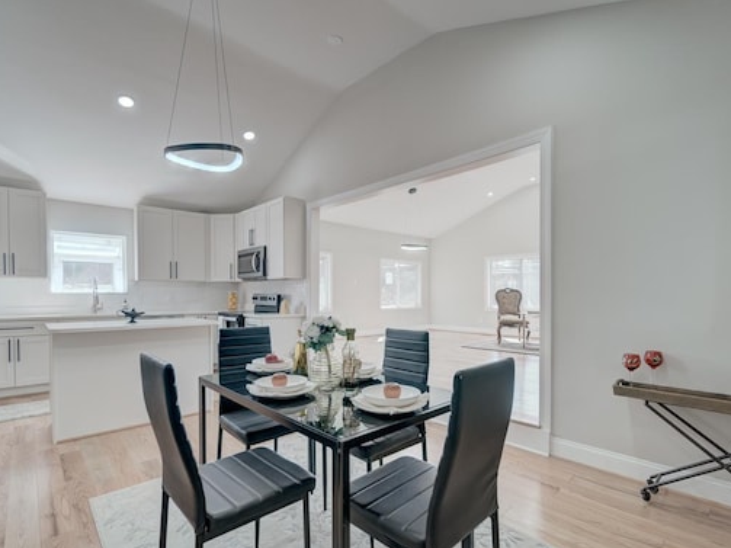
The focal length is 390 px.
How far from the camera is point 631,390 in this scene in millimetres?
2330

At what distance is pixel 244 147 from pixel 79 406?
352 centimetres

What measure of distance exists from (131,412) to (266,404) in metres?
2.62

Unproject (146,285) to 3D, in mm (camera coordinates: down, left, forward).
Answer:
(198, 3402, 6113)

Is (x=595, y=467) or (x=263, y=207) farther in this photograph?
(x=263, y=207)

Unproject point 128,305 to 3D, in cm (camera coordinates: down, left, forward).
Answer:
(50, 356, 591)

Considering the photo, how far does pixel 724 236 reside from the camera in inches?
90.0

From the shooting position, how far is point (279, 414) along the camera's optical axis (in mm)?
1527

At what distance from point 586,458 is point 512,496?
0.74m

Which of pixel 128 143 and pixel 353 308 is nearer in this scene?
pixel 128 143

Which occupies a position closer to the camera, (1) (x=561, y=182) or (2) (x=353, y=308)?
(1) (x=561, y=182)

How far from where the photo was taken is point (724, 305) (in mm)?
2276

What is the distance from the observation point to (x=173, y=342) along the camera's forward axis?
150 inches

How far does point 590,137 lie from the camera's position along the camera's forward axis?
2782 mm

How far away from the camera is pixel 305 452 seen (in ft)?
9.68

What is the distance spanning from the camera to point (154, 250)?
19.3 feet

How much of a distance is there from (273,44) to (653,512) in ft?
15.2

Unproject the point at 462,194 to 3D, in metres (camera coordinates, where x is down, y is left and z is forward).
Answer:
(-1.78, -2.20, 9.10)

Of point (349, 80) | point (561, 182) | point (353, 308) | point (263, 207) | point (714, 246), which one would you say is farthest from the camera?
point (353, 308)

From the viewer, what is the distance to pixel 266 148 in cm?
545

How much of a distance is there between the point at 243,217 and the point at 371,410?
202 inches

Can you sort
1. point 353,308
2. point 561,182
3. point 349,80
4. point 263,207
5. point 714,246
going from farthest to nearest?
point 353,308 → point 263,207 → point 349,80 → point 561,182 → point 714,246

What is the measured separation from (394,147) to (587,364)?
2.74m
